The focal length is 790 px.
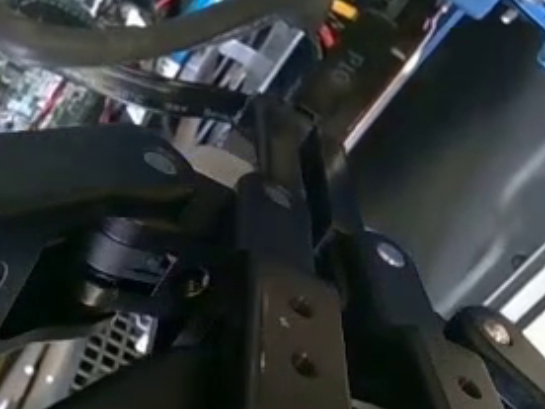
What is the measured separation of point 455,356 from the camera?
100 millimetres

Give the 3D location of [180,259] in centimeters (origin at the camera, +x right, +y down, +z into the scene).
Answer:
(-1.3, 0.8, 11.0)

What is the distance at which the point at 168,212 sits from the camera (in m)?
0.11

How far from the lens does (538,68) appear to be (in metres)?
0.22

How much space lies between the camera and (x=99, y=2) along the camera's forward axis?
11.26 inches

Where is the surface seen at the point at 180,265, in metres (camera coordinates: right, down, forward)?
(-0.013, 0.009, 0.111)

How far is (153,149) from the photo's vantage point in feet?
0.38

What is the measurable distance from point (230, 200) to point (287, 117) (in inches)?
1.57

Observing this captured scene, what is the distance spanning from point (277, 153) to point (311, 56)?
30 millimetres

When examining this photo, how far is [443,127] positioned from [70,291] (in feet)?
0.55

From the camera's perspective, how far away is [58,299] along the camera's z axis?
0.11m

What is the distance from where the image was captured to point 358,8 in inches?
5.94

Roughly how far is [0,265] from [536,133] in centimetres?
15.0

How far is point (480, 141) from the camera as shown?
0.22 meters

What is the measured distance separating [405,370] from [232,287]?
24 millimetres

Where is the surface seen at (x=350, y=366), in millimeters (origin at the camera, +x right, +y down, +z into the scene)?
(11, 23, 112)

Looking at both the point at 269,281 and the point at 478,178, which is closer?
the point at 269,281

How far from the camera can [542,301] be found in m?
0.17
